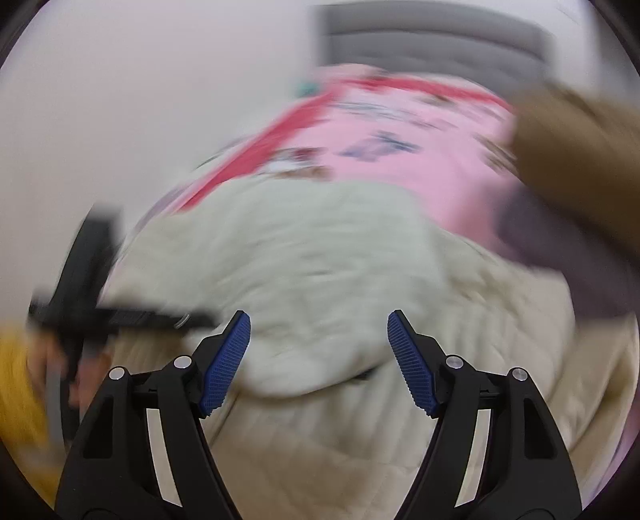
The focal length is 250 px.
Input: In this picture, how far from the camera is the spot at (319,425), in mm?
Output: Around 171 mm.
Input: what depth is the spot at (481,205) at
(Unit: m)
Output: The depth is 0.359 m.
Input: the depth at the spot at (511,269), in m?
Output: Its depth is about 0.201 m.
